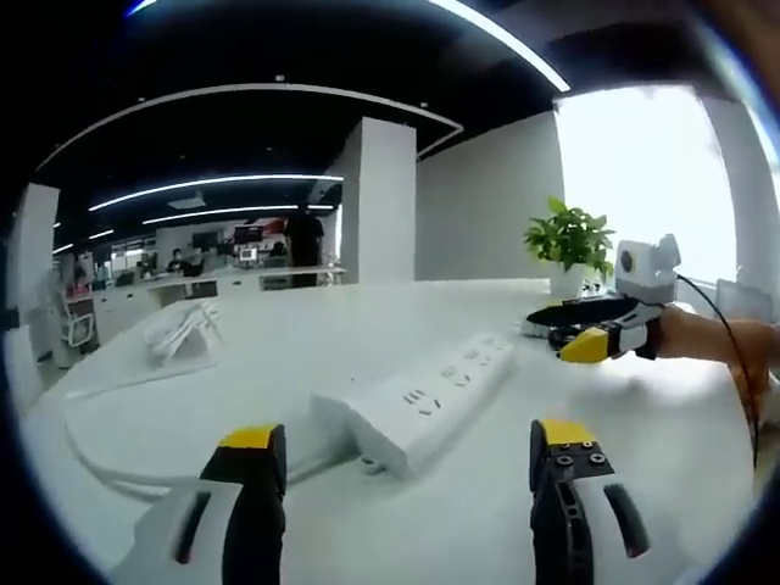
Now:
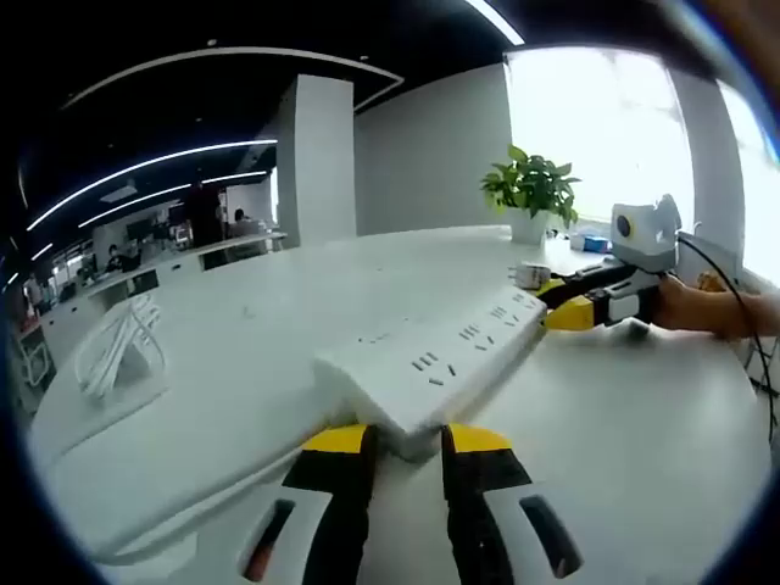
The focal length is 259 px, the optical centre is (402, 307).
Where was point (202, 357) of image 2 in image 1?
[250, 353]
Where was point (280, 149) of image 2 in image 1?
[346, 187]
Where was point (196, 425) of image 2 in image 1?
[234, 388]
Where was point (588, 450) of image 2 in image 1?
[496, 460]
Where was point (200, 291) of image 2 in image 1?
[255, 309]
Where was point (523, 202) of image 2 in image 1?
[558, 256]
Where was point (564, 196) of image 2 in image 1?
[599, 249]
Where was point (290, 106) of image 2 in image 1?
[356, 147]
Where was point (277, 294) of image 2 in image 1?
[319, 320]
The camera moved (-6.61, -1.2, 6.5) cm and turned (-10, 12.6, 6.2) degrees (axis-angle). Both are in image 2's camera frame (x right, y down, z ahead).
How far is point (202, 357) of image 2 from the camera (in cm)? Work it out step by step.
In image 1: (250, 353)
Lens distortion: too large to triangulate
Depth ≈ 19.7 cm
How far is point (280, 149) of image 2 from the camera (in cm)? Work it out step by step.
In image 1: (346, 187)
Lens distortion: too large to triangulate
Depth ≈ 229.6 cm
